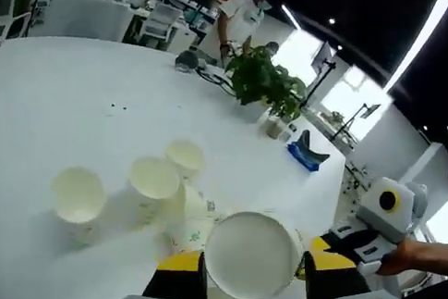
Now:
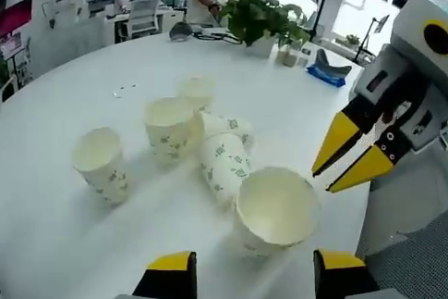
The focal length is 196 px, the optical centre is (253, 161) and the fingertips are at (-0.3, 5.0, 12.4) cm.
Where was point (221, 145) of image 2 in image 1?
[197, 232]
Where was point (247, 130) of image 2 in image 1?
[222, 215]
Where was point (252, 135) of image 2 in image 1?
[223, 219]
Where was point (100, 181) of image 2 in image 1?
[75, 228]
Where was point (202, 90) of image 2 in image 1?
[192, 162]
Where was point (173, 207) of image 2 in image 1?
[137, 266]
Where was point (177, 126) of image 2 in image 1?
[159, 200]
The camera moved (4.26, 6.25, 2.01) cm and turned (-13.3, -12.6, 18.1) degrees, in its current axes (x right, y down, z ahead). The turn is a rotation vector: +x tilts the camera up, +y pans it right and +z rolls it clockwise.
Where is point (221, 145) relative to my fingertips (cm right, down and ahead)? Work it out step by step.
In image 1: (197, 232)
Lens distortion: too large to triangulate
Depth by eye ≈ 24.1 cm
Right of the camera = (x - centre x) × depth / focal length = (221 - 253) × 24.1 / 196 = -3.9 cm
Down from the camera = (y - centre y) × depth / focal length = (145 - 161) × 24.1 / 196 = -2.0 cm
Offset = (right, down, depth) - fingertips = (-3.9, -2.0, 24.1) - (-0.3, 5.0, 12.4) = (-3.6, -7.0, 11.7) cm
Between the fingers? no
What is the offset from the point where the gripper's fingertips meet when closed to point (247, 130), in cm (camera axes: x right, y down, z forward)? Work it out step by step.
In image 1: (222, 215)
Lens distortion: small
Corrected for the turn = (222, 215) rotated by (13.3, 12.6, -18.1) degrees = (276, 169)
Disparity in y = 169 - 130 = 39 px
Pixels from centre = 169 - 161 = 8 px
Depth = (focal length × move down - pixels from centre × move ahead) / disparity = (196 × 6.25 - 8 × 2.01) / 39 = (1225 - 16.08) / 39 = 1208.92 / 39 = 31.0 cm
Right of the camera = (x - centre x) × depth / focal length = (247 - 253) × 31.0 / 196 = -0.9 cm
Down from the camera = (y - centre y) × depth / focal length = (130 - 161) × 31.0 / 196 = -4.9 cm
Offset = (right, down, depth) - fingertips = (-0.9, -4.9, 31.0) - (-0.3, 5.0, 12.4) = (-0.6, -9.9, 18.6) cm
Between the fingers? no
